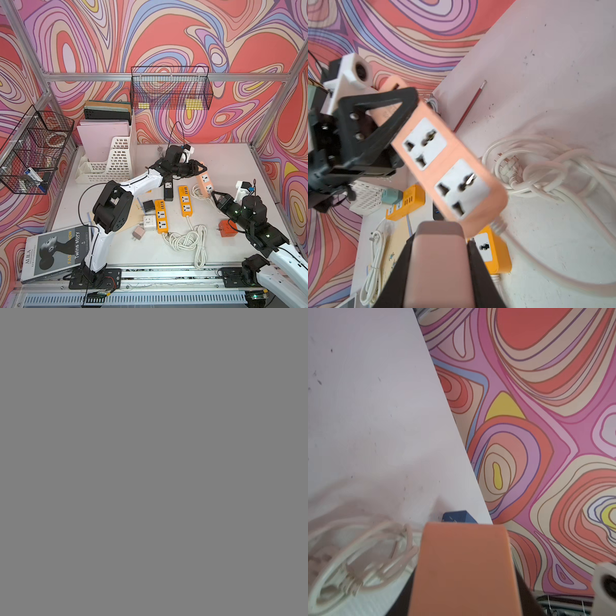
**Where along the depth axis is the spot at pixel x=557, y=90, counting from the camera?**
About 0.293 metres.

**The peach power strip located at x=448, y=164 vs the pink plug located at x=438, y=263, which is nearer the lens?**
The pink plug.

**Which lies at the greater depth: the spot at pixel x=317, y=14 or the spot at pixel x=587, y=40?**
The spot at pixel x=317, y=14.

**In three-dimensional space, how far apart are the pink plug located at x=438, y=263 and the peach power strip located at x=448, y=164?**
About 0.078 metres.

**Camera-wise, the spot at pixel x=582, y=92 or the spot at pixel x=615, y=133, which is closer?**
The spot at pixel x=615, y=133.

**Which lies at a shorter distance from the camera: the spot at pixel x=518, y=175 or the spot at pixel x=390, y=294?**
The spot at pixel x=390, y=294.

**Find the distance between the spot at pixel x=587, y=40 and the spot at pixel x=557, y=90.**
About 0.078 metres.

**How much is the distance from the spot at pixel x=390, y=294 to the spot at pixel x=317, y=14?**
About 0.644 metres.

